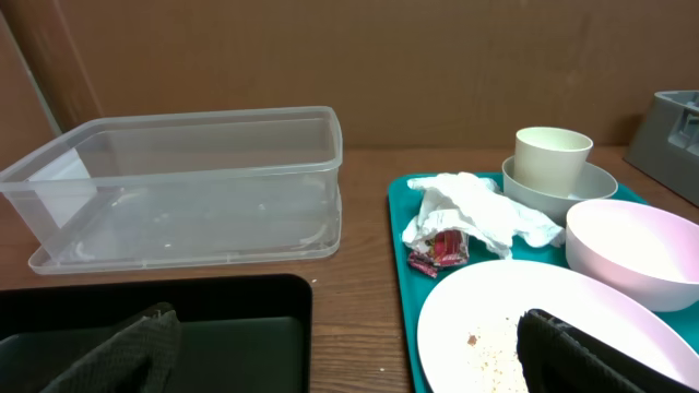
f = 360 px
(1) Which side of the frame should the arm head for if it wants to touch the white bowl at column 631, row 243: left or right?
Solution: right
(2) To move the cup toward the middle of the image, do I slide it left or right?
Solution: left
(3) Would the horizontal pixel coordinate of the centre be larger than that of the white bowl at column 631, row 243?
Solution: no
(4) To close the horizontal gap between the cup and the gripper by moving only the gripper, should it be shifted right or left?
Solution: right
